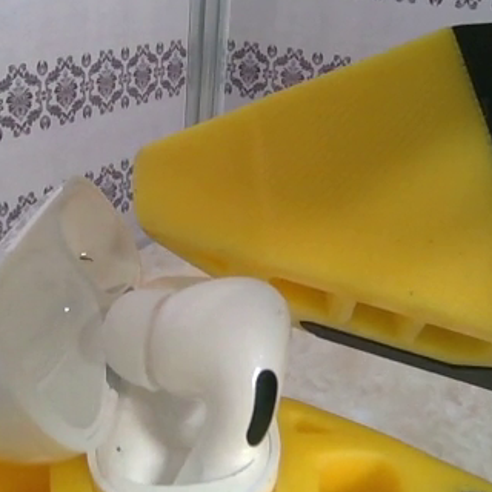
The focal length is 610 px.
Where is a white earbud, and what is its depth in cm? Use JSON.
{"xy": [208, 340], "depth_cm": 6.3}
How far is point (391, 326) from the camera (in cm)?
9.2
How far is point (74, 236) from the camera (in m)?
0.09
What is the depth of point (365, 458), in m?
0.07
